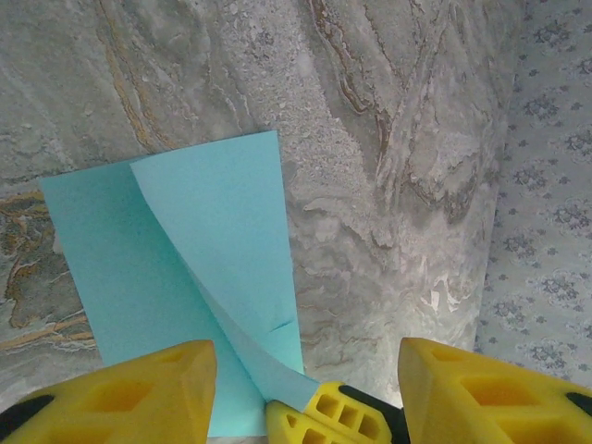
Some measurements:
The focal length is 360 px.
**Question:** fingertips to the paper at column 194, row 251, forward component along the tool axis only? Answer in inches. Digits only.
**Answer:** 2.4

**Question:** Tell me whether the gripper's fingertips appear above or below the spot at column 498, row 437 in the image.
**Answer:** above

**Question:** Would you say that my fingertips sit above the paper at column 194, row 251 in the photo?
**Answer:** no

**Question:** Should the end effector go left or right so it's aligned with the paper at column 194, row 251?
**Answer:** left

